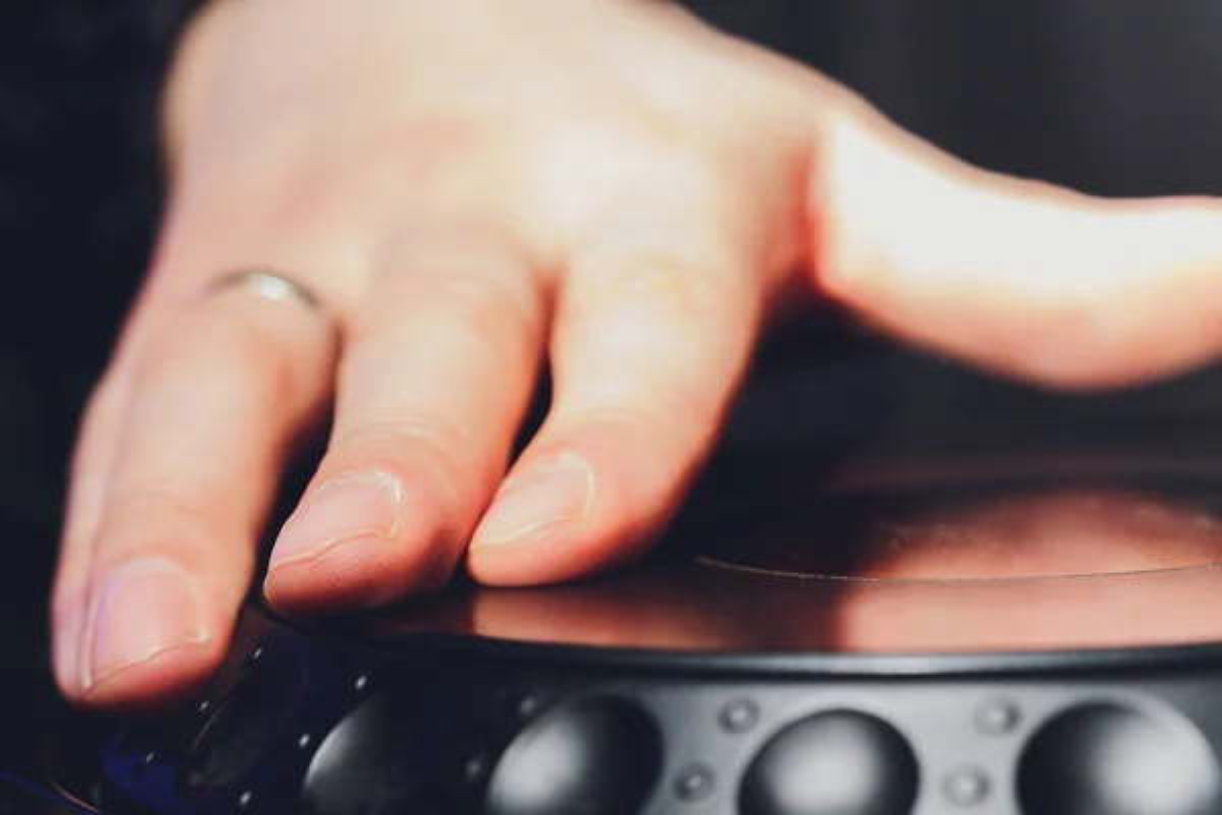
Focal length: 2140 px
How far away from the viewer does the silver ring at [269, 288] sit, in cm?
33 cm
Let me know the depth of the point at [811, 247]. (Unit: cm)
37 cm
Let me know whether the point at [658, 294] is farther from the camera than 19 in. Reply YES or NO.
NO
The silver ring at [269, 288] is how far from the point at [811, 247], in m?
0.10 m
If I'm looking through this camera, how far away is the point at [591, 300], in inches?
12 in
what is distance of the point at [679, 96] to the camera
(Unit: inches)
14 in
